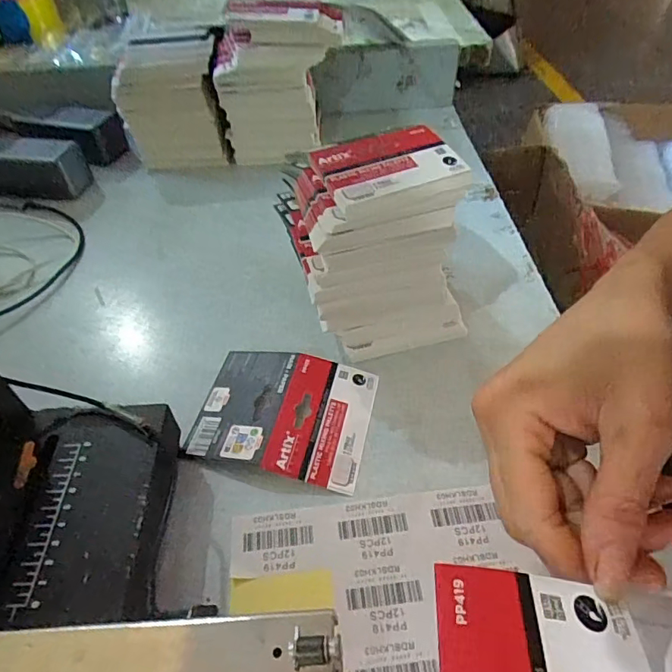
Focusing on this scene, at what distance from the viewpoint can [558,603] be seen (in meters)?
0.158

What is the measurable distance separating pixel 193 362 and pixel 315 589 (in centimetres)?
20.6

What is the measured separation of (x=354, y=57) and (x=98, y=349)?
51.8 cm

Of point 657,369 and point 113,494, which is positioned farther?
point 113,494

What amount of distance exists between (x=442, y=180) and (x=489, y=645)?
0.946 ft

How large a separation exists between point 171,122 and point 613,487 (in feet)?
1.936

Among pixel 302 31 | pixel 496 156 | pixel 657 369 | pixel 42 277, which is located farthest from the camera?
pixel 496 156

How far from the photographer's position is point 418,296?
39.1 cm

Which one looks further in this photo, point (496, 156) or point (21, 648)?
point (496, 156)

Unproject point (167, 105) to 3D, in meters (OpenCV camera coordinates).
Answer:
(-0.194, -0.266, 0.571)

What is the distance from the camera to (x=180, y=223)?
0.552 meters

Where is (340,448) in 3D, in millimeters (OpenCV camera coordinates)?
(3, 79, 350)

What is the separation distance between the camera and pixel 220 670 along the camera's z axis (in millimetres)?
171

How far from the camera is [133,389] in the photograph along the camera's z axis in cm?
39.8

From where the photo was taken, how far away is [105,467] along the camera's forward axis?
0.978 feet

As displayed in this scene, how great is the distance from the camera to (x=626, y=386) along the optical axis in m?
0.170

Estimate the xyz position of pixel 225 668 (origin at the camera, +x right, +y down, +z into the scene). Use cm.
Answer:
(-3.8, 11.5, 17.2)

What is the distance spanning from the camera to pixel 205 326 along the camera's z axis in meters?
0.444

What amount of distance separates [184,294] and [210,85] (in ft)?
0.891

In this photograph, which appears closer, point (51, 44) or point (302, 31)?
point (302, 31)

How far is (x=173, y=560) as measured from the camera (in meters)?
0.303

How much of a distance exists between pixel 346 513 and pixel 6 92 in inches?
26.95

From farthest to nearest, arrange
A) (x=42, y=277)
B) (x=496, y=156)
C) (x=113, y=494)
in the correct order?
(x=496, y=156) > (x=42, y=277) > (x=113, y=494)
